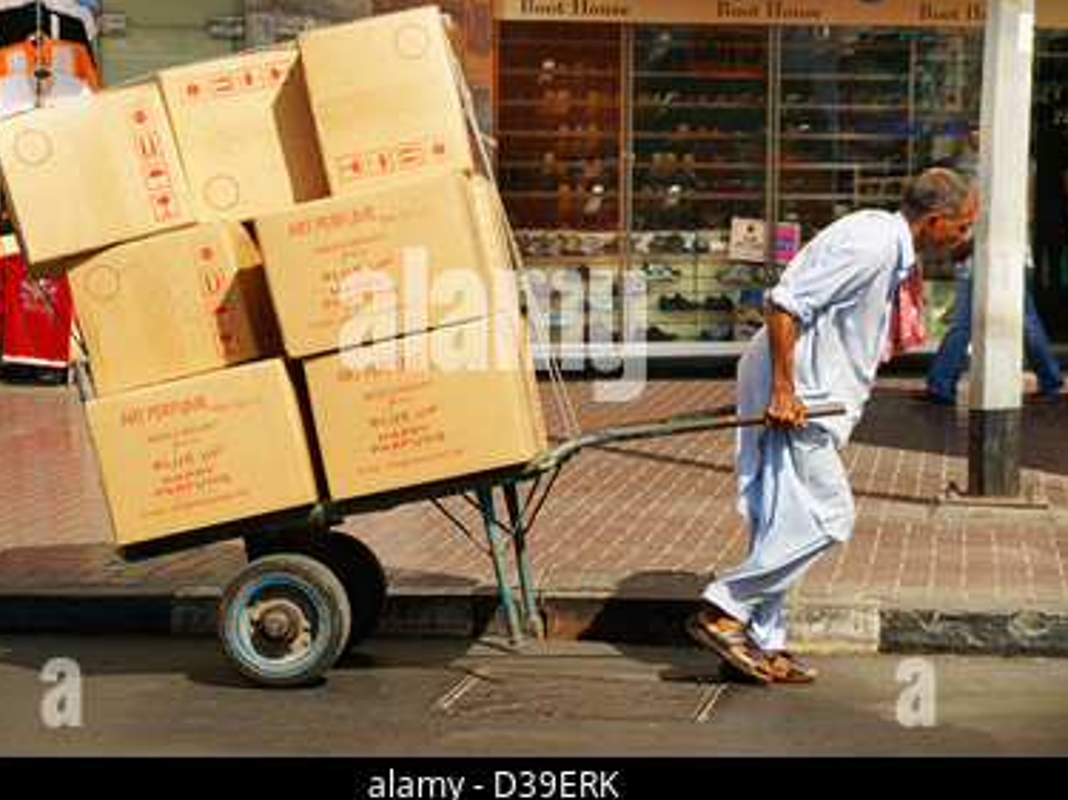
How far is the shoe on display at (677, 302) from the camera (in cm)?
1445.3
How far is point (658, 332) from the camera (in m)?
14.469
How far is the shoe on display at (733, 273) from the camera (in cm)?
1444.5
